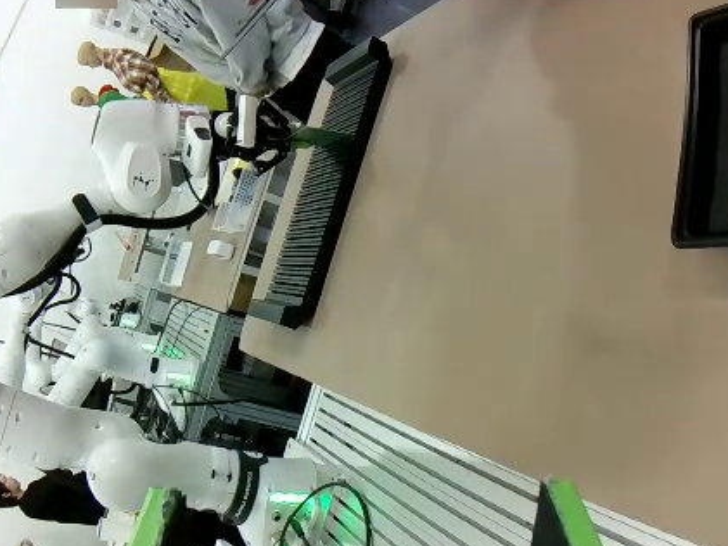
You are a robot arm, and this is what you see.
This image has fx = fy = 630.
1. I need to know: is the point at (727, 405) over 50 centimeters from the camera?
no
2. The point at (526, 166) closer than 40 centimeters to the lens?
no
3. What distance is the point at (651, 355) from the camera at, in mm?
397 millimeters
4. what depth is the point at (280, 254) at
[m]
1.070 meters
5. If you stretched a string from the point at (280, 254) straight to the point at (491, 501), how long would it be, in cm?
56.9 centimeters
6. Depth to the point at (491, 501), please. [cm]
68.7 centimeters
